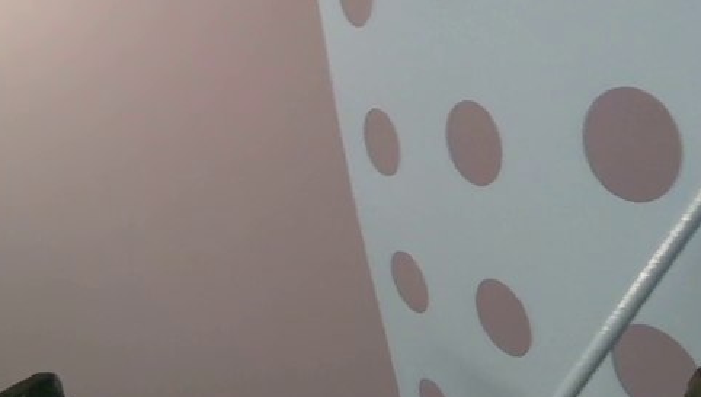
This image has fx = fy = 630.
distance camera to pixel 605,32: 103 mm
pixel 655,346 range from camera: 112 mm
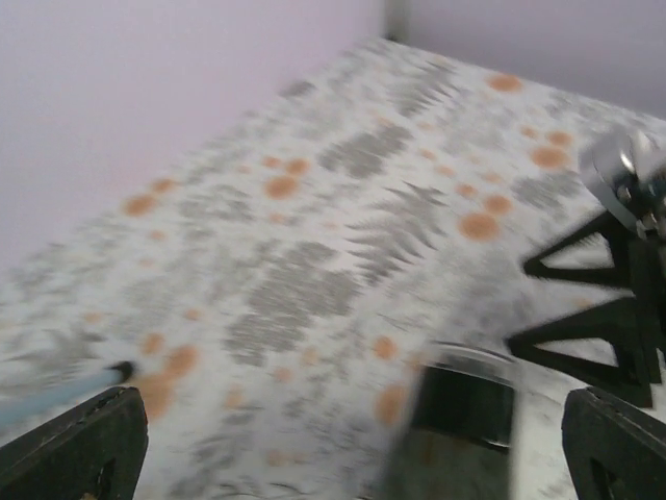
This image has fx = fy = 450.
distance camera to pixel 426,233: 480 mm
pixel 223,478 range from camera: 347 mm
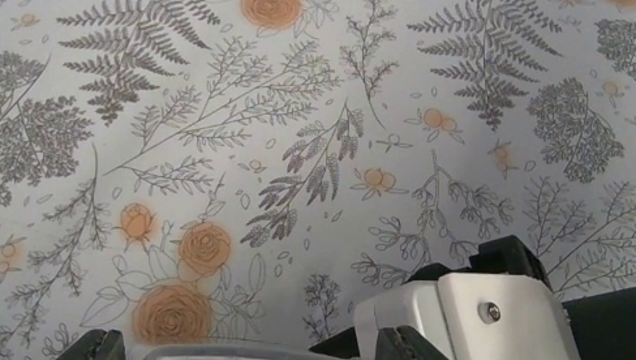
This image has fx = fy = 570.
distance camera to pixel 428,97: 359 mm
pixel 7,165 range from camera: 295 mm
